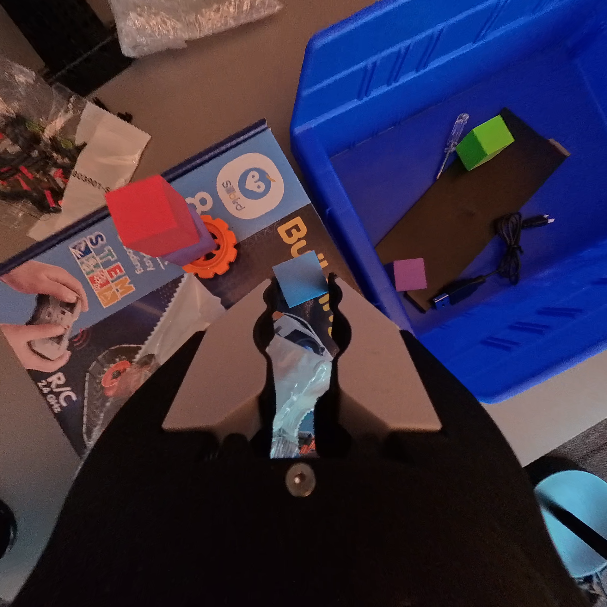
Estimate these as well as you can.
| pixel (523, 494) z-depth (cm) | 5 |
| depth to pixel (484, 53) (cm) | 20 |
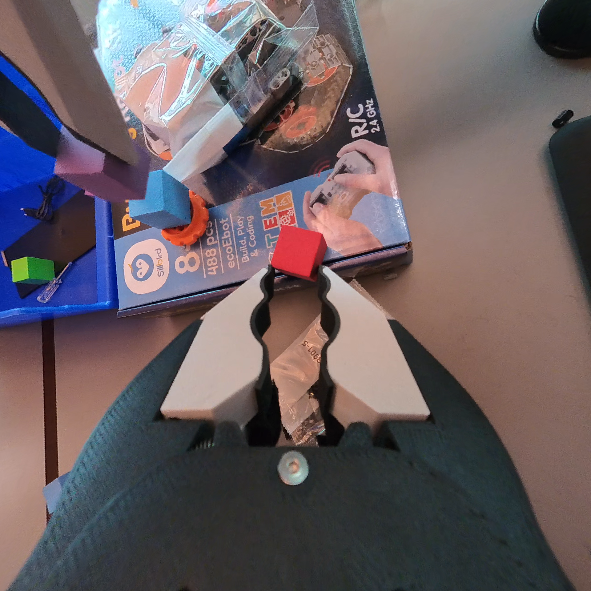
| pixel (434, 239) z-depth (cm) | 20 |
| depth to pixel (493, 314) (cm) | 18 |
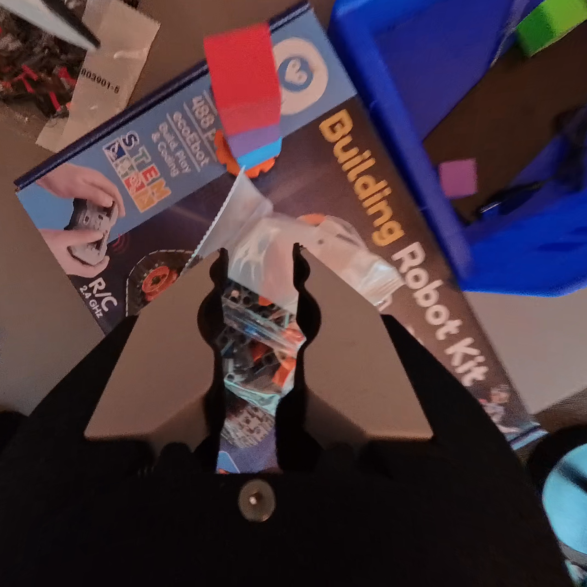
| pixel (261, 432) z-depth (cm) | 22 |
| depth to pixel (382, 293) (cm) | 20 |
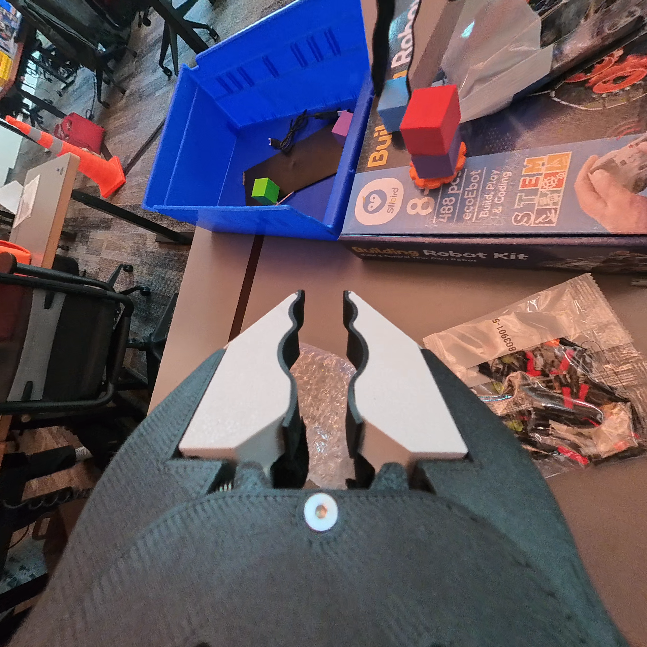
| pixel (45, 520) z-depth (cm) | 169 |
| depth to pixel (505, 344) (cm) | 22 |
